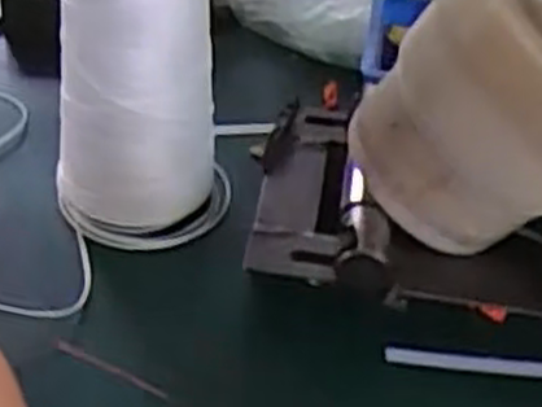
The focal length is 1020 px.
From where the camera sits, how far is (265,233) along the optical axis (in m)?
0.49

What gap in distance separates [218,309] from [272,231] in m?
0.05

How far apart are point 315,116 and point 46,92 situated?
6.65 inches

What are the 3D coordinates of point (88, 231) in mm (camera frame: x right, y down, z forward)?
(-94, 14, 518)

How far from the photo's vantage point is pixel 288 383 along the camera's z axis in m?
0.49

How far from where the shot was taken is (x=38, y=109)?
60.2 cm

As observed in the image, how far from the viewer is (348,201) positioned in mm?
488

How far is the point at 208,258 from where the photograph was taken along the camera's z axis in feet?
1.70

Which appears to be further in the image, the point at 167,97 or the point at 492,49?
the point at 167,97

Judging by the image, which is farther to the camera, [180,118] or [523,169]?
[180,118]

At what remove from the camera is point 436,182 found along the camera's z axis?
1.476 feet

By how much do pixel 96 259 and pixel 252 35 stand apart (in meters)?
0.23

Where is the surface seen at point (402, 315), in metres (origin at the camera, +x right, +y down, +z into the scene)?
(0.059, 0.051, 0.470)

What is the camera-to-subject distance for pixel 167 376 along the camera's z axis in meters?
0.50

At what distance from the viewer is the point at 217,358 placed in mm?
502

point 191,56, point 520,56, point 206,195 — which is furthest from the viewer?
point 206,195

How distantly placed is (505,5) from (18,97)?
30.7 cm

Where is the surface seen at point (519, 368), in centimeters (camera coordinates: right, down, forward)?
(11.2, 7.5, 47.8)

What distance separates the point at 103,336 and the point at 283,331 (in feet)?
0.30

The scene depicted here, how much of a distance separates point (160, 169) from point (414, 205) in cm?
12.5

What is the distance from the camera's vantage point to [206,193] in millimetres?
530

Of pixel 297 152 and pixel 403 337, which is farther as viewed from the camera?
pixel 297 152

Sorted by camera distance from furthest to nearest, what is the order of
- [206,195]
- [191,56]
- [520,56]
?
[206,195] > [191,56] > [520,56]
